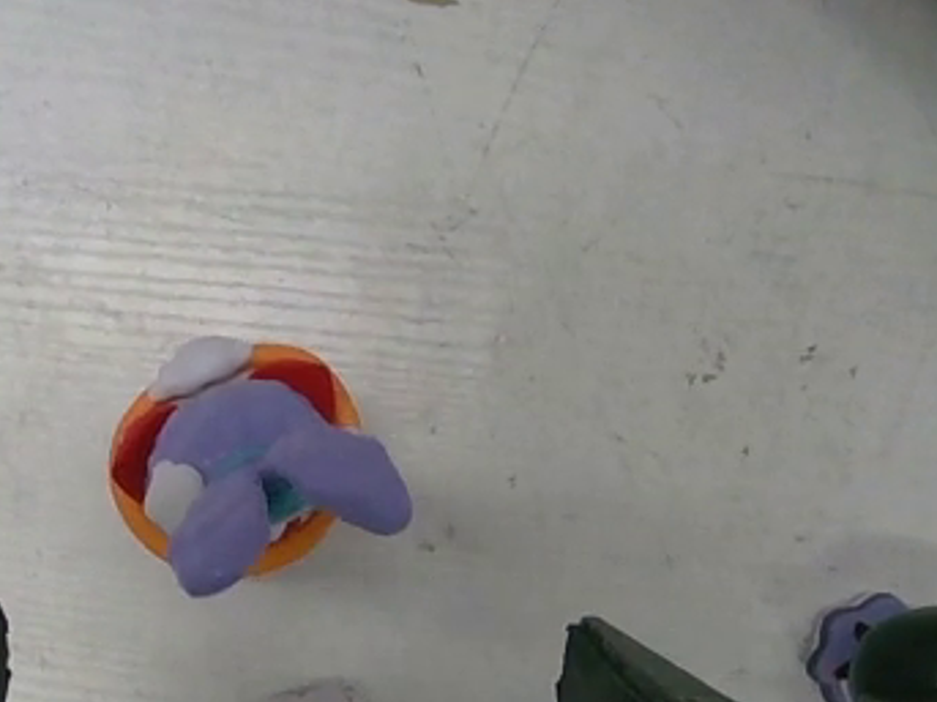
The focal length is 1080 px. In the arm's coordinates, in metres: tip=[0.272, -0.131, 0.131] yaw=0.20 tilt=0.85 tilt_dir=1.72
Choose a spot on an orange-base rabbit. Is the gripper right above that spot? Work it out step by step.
Orange-base rabbit: at (241, 473)
Where the gripper would land: (272, 563)
Gap right in the image ≈ -0.006 m
Gap up in the image ≈ 0.023 m
Image right, in the arm's axes = (cos(yaw), sin(yaw)) = (cos(0.20), sin(0.20)) = (0.980, 0.199)
Image up, in the arm's axes = (-sin(yaw), cos(yaw)) = (-0.199, 0.980)
Move = gap right × image right + gap up × image up = -0.006 × (0.980, 0.199) + 0.023 × (-0.199, 0.980) = (-0.010, 0.021) m
New position = tip + move = (0.272, -0.131) + (-0.010, 0.021) = (0.262, -0.110) m
Distance to move = √((-0.010)² + 0.021²) = 0.023 m
Lined up (within 0.02 m)? 0.023 ≥ 0.02, so no
